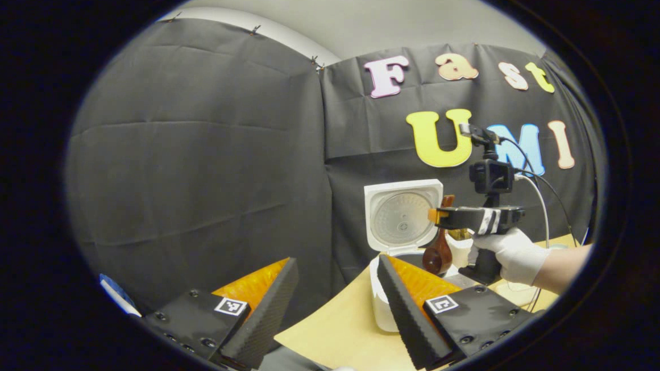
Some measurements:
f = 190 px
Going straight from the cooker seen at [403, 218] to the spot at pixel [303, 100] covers 0.969m.
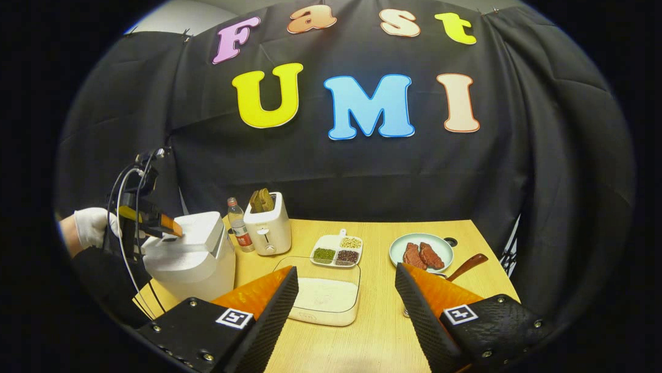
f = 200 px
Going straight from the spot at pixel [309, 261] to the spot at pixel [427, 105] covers 0.781m.
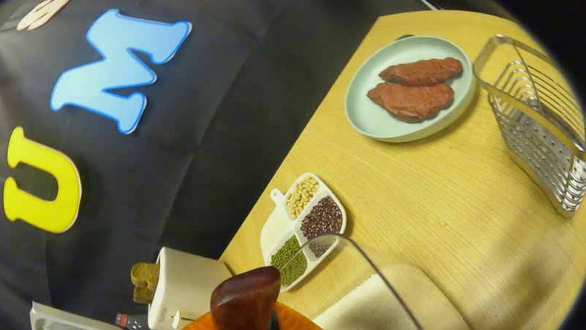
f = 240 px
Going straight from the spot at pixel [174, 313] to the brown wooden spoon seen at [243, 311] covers 0.281m.
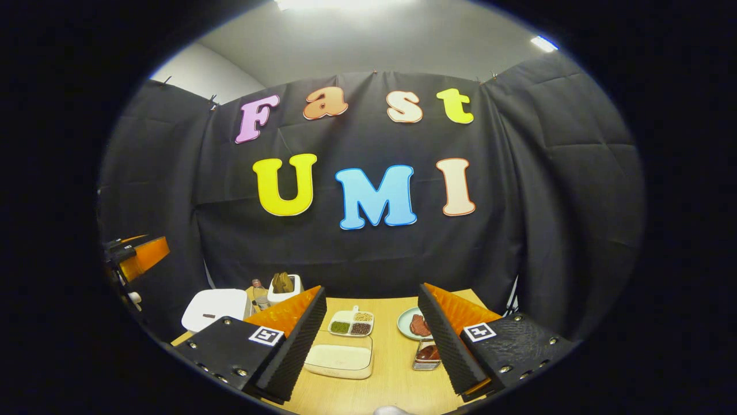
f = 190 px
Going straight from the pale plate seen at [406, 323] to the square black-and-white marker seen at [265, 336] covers 0.630m.
